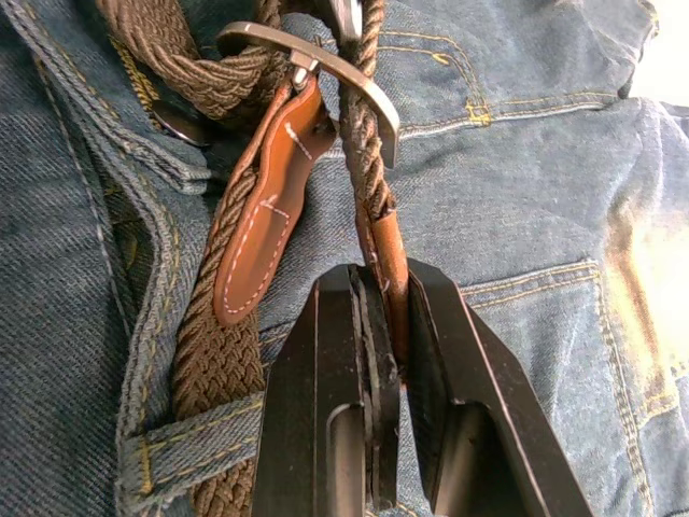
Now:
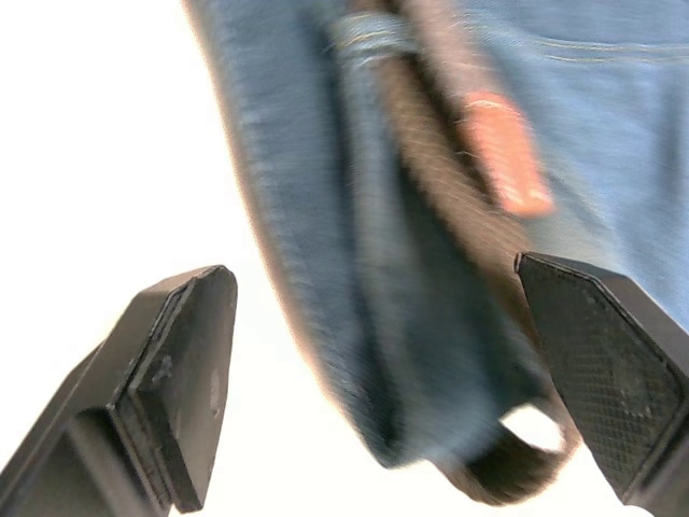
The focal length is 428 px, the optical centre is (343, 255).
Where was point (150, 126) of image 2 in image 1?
out of view
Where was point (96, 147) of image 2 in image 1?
out of view
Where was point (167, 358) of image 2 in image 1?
on the gripper
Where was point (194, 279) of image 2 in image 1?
out of view
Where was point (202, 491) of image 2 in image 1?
out of view
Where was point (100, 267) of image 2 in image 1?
out of view
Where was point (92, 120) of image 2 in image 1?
out of view
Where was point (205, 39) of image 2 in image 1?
out of view
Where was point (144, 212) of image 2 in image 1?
out of view
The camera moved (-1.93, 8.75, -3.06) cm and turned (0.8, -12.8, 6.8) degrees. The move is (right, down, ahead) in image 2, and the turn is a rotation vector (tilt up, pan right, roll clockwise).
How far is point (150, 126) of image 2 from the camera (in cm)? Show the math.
Match in image 1: out of view, so can't triangulate
Depth ≈ 13.6 cm
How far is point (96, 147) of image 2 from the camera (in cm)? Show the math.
Match in image 1: out of view, so can't triangulate
Depth ≈ 13.0 cm
